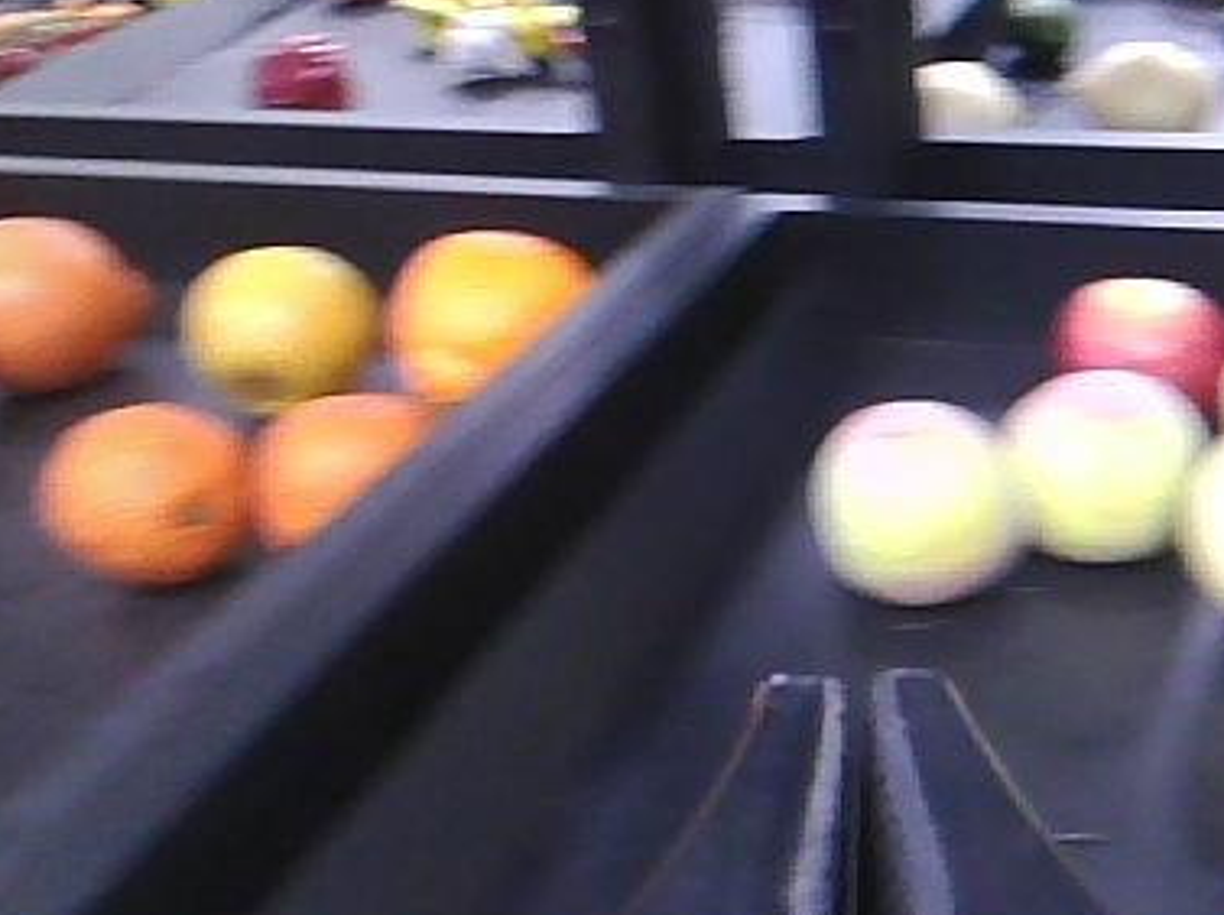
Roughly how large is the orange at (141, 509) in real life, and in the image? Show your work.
Real size ≈ 7.3 cm
Endpoints: (141, 403), (141, 582)
Apparent size = 582 - 403 = 179 px
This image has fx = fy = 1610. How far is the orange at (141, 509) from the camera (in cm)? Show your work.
Depth = focal length * real size / apparent size = 1610 * 7.3 / 179 = 65.7 cm
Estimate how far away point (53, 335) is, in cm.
82.0
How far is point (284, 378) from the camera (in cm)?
77.1
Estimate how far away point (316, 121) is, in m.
1.050
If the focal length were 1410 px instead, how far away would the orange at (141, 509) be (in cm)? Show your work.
Depth = focal length * real size / apparent size = 1410 * 7.3 / 179 = 57.5 cm
